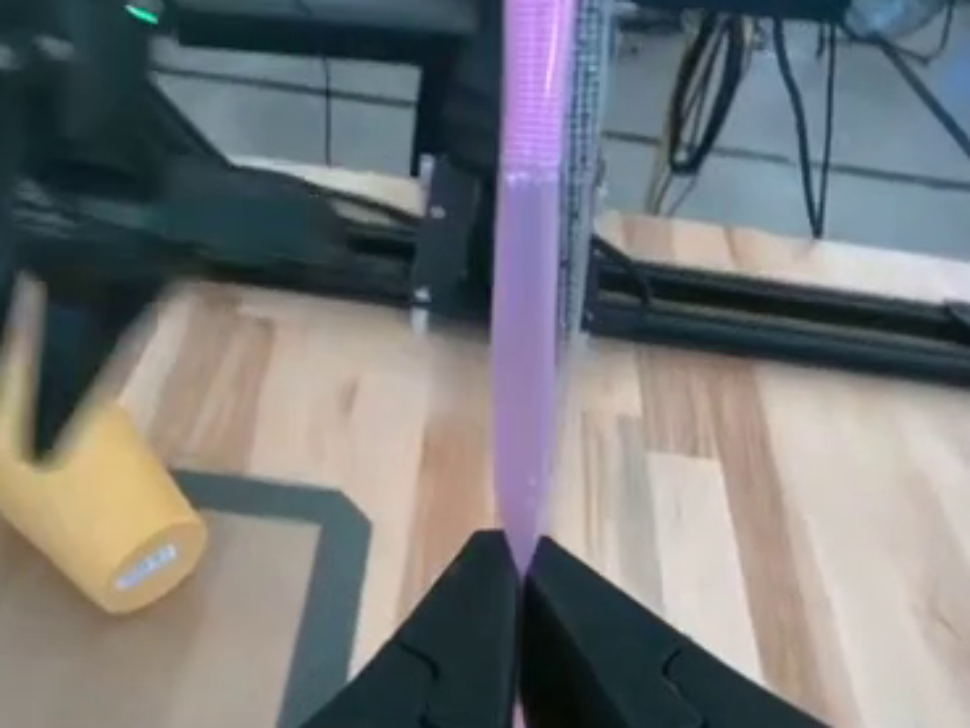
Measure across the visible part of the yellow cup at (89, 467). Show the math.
True size ≈ 6.7 cm
Edges: (26, 537), (131, 423)
Size in the image = sqrt((131 - 26)^2 + (537 - 423)^2) = 155 px
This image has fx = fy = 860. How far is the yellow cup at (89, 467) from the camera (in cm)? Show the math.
Distance from the camera = focal length * true size / size in the image = 860 * 6.7 / 155 = 37.2 cm
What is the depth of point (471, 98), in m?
0.49
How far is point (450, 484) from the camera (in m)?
0.47
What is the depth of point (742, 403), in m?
0.54
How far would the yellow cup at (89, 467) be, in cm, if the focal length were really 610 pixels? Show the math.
Distance from the camera = focal length * true size / size in the image = 610 * 6.7 / 155 = 26.4 cm
